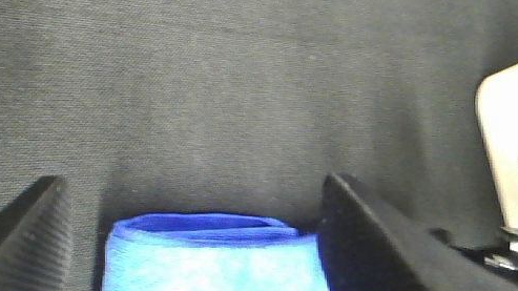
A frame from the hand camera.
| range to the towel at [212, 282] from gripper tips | 16.3 centimeters |
